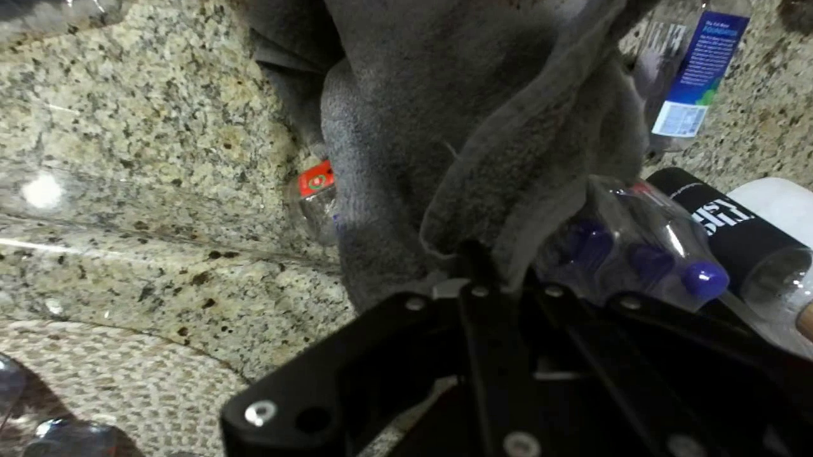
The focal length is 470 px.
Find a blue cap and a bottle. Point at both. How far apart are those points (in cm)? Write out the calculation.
Blue cap: at (704, 278), depth ≈ 37.6 cm
Bottle: at (695, 29), depth ≈ 38.2 cm
Offset across the image ≈ 20.4 cm
Depth offset = 38.2 − 37.6 = 0.6 cm
Straight-line distance = √(offset across the image² + depth offset²) = √(20.4² + 0.6²) = 20.4 cm
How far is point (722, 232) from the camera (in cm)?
43.6
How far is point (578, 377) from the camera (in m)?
0.099
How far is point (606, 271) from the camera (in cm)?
33.1
